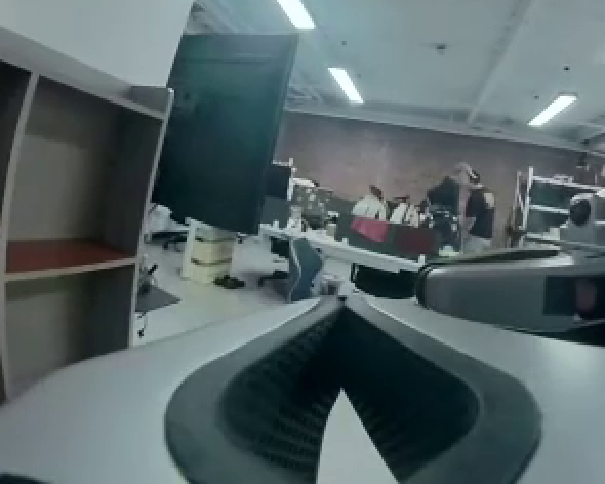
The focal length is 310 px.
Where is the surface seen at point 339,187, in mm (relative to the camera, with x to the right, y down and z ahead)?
(554, -806, 4602)

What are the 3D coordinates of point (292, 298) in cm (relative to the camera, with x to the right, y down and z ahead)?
(-6.5, 35.6, 201.3)

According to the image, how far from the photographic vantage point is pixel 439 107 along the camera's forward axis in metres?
3.779

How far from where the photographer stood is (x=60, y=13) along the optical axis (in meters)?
0.366

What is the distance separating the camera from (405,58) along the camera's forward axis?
3.097 m

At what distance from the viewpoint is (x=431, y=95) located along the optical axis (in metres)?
3.723

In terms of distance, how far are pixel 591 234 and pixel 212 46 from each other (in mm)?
1254

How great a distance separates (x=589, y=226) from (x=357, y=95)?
4267 millimetres

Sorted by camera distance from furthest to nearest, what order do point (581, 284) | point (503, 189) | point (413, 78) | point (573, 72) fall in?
point (503, 189) → point (413, 78) → point (573, 72) → point (581, 284)

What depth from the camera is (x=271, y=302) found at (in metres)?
3.178

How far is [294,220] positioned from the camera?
277.8 centimetres

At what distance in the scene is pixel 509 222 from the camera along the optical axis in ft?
13.179

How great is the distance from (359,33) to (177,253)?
349.2 cm

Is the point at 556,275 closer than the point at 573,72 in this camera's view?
Yes

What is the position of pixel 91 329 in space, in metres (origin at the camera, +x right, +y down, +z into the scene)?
(-0.473, 0.220, 0.662)

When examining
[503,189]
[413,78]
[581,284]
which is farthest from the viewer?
[503,189]

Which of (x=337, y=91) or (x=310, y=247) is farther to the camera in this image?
(x=337, y=91)

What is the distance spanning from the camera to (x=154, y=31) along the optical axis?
558mm

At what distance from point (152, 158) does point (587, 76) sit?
13.669 feet

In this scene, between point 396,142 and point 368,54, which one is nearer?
point 368,54

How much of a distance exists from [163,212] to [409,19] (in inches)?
156.33

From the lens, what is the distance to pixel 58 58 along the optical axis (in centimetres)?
40.6

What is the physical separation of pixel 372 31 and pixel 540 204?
3.576m
